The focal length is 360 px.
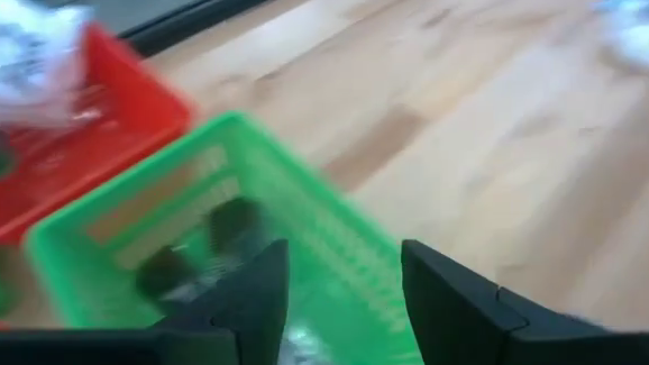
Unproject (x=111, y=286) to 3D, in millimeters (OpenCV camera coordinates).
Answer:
(-108, 53, 180)

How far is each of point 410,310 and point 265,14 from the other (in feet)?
1.12

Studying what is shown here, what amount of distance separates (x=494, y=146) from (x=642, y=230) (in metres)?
0.10

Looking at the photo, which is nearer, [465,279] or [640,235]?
[465,279]

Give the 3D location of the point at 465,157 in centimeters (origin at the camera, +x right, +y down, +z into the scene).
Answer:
(9.5, -1.7, 24.7)

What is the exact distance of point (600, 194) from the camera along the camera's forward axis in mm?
228

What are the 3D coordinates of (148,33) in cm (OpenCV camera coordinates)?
(-15.5, -13.1, 31.8)

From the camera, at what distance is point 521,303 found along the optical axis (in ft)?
0.22

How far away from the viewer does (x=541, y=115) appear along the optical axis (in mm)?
270

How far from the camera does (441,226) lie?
217 millimetres

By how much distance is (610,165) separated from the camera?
24.1 centimetres

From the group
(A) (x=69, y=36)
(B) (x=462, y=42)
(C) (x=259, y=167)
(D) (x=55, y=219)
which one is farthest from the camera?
(B) (x=462, y=42)

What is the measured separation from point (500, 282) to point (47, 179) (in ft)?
0.95

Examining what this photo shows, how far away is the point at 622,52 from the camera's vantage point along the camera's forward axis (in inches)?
12.25

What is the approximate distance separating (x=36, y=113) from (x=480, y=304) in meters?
0.28

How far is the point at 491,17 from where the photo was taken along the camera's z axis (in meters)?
0.35

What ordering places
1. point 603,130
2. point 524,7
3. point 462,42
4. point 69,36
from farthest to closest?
point 524,7, point 462,42, point 603,130, point 69,36

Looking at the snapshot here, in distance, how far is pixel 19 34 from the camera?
8.26 inches

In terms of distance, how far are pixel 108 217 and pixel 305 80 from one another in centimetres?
18.4

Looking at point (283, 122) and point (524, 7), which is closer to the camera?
point (283, 122)

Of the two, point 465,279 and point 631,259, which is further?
point 631,259

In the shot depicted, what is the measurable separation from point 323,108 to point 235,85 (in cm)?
7.8

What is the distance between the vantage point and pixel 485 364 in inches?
2.52
